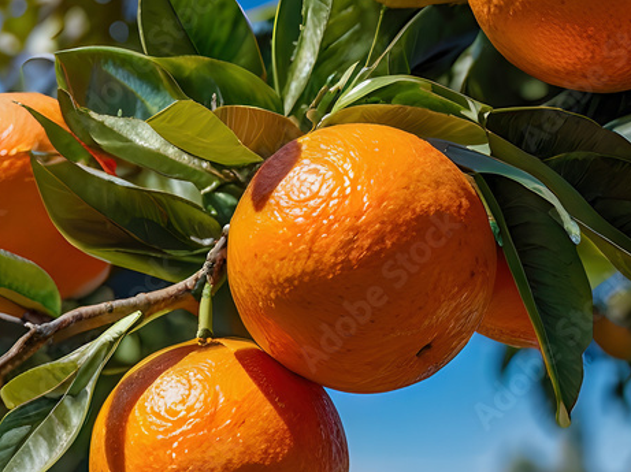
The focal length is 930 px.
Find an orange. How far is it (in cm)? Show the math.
Location: (362, 259)
Endpoints: (260, 166), (457, 349)
Span in the image = sqrt((457 - 260)**2 + (349 - 166)**2) = 269 px
True span ~ 7.2 cm
Distance = focal length * true span / span in the image = 930 * 7.2 / 269 = 24.9 cm
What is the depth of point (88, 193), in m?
0.283
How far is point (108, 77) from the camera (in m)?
0.286
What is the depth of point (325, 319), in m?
0.250
